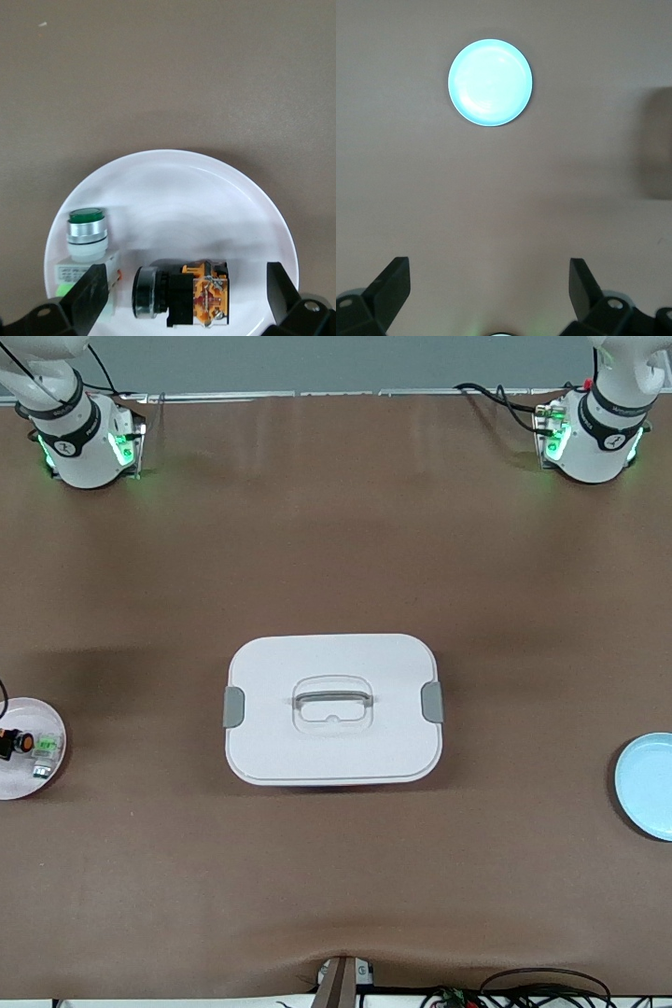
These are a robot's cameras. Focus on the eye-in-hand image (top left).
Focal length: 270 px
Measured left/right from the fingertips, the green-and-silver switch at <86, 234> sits 0.07 metres left.
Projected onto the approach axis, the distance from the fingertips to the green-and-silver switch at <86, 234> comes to 0.03 metres.
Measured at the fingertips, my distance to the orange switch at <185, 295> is 0.04 metres.
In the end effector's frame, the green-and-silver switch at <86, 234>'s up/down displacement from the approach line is 0.01 metres up.
